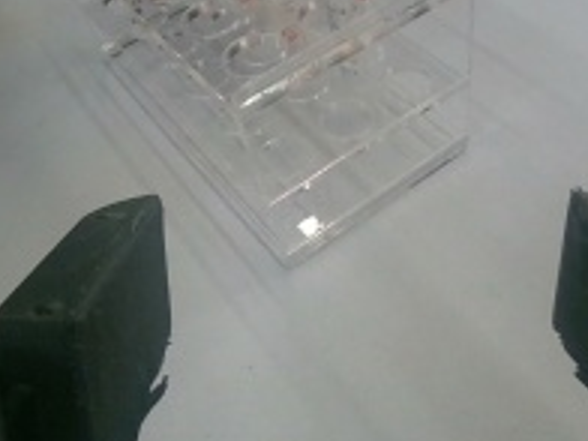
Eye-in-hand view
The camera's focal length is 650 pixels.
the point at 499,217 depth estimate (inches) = 8.5
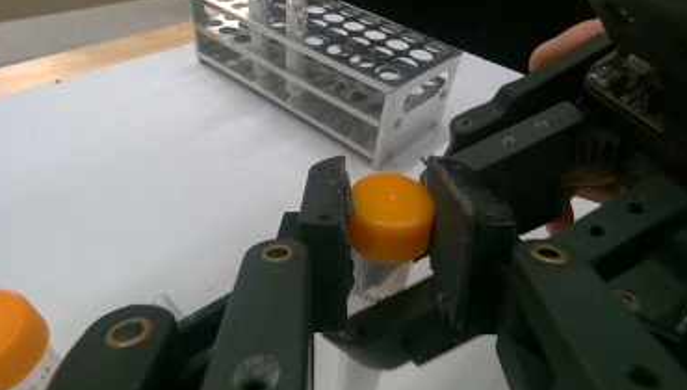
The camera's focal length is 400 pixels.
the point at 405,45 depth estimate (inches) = 12.9
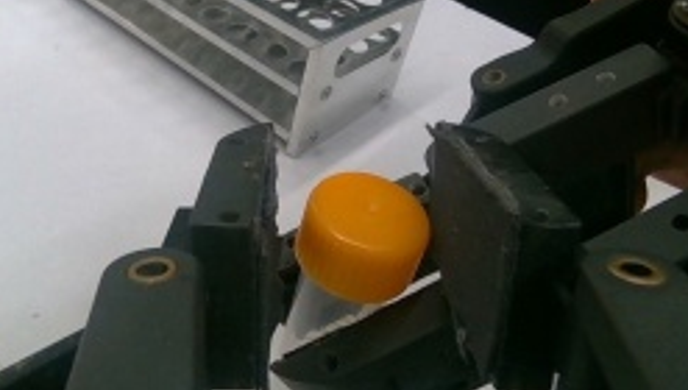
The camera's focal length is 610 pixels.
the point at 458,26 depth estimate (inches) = 19.6
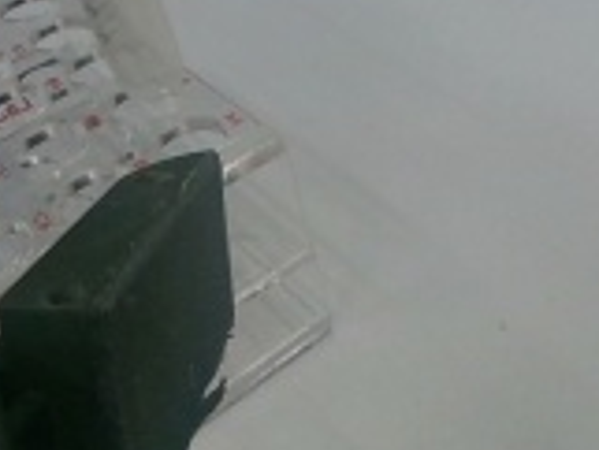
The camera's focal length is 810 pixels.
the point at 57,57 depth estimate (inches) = 9.2
